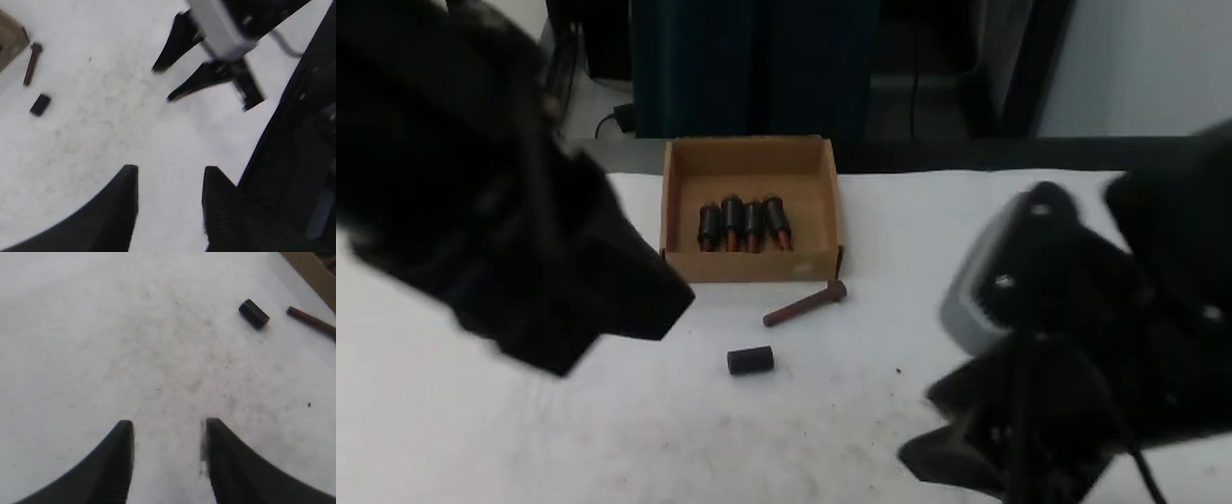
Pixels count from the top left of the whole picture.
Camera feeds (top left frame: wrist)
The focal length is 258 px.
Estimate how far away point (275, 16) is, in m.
0.218
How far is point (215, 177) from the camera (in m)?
0.103
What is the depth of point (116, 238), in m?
0.080
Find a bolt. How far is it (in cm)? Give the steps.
Position in the image: (32, 64)
Opposite edges: (29, 84), (37, 42)
Size in pixels = √((37 − 29)² + (84 − 42)²) = 43 px
Real size ≈ 7.4 cm
Depth = focal length × real size ÷ size in pixels = 258 × 7.4 ÷ 43 = 44.4 cm
